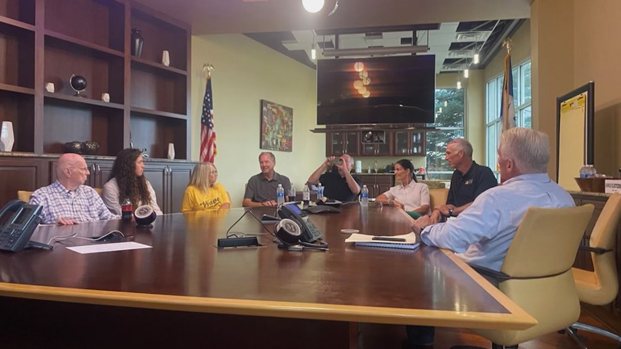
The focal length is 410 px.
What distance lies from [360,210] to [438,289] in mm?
2187

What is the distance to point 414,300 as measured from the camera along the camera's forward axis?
879mm

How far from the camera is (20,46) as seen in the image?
370 centimetres

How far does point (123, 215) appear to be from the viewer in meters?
2.36

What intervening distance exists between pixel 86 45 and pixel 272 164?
2160 mm

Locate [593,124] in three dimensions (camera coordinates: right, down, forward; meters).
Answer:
(2.14, -0.38, 3.11)

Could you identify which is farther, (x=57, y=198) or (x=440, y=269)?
(x=57, y=198)

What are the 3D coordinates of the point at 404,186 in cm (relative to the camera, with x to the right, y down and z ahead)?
(96, 12, 420)

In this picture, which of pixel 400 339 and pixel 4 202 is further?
pixel 4 202

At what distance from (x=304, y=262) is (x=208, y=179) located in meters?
2.55

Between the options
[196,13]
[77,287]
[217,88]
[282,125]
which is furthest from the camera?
[282,125]

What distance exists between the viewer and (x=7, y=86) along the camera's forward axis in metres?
3.38

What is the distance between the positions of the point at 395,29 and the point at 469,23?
46.7 inches

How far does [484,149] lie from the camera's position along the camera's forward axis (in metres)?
9.38

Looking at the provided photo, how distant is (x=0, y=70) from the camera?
3.59 meters

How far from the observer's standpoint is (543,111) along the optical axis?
13.9 feet

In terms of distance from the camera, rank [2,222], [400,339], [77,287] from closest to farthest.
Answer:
[77,287] < [2,222] < [400,339]

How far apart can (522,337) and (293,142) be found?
714 centimetres

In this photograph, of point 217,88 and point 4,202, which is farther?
point 217,88

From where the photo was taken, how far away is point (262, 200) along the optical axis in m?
4.28

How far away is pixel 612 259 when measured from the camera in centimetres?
209

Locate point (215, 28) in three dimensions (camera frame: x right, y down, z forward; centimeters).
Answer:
(-124, -191, 536)

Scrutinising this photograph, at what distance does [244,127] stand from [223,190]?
314 centimetres
